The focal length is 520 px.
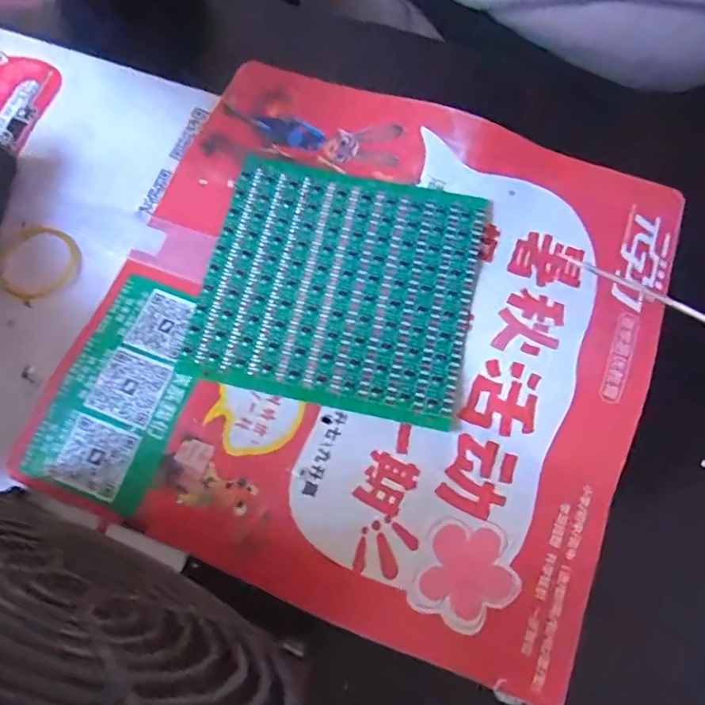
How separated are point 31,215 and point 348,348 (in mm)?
144

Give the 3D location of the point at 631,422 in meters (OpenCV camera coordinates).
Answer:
(0.096, 0.024, 0.180)

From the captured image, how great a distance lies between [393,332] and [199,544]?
0.099 meters

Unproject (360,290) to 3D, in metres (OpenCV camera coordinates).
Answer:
(0.003, -0.024, 0.197)

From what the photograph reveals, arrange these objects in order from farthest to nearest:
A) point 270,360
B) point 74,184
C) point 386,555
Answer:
point 74,184 → point 270,360 → point 386,555

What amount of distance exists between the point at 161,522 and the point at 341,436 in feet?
0.222

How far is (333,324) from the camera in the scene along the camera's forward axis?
19.3 cm

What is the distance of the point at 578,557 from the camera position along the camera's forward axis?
172 millimetres

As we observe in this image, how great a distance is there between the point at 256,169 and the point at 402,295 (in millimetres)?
81

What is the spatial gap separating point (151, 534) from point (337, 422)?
0.240ft

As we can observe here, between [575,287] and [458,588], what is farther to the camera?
[575,287]

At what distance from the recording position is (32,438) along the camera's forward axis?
184mm

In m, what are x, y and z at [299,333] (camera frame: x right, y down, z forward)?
(-0.019, -0.007, 0.192)

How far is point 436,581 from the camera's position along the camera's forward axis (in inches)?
6.70

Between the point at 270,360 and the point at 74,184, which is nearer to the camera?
the point at 270,360

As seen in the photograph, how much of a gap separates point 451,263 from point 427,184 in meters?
0.037

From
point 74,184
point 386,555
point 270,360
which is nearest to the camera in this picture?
point 386,555

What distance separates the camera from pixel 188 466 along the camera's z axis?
18.1cm

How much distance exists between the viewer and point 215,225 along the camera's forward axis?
0.207m

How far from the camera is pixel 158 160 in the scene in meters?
0.223

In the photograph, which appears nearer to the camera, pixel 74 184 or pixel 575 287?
pixel 575 287

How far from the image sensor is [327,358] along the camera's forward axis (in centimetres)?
18.9

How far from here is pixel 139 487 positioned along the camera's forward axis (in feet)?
0.590
